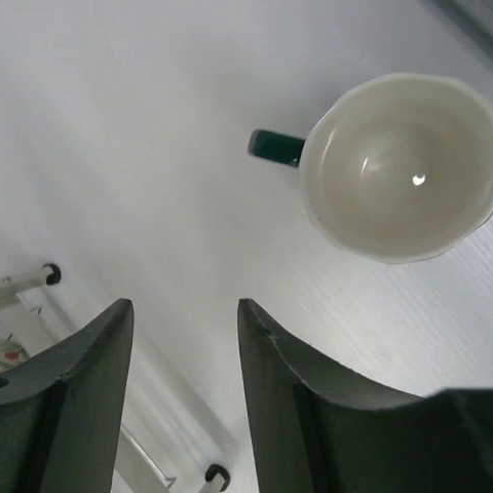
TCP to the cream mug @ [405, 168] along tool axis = 5 in
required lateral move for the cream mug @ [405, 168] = right
